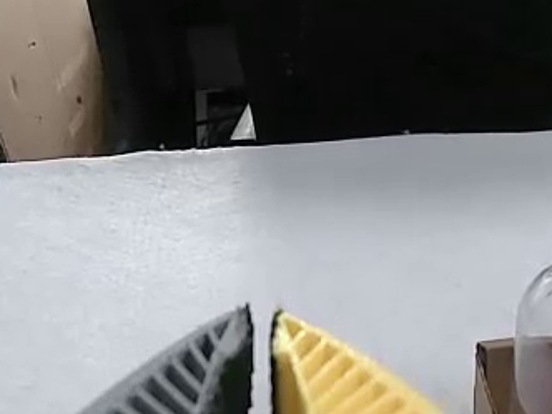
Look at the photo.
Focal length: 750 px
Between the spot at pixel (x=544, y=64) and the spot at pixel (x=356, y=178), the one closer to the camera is the spot at pixel (x=356, y=178).
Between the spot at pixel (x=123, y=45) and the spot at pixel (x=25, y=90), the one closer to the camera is the spot at pixel (x=25, y=90).
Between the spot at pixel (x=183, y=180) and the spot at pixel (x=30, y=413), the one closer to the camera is the spot at pixel (x=30, y=413).
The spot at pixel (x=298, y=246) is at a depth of 427 millimeters.
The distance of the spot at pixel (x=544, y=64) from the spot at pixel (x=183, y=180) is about 361 millimeters.
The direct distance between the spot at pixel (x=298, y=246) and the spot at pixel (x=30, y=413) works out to 162 millimeters.
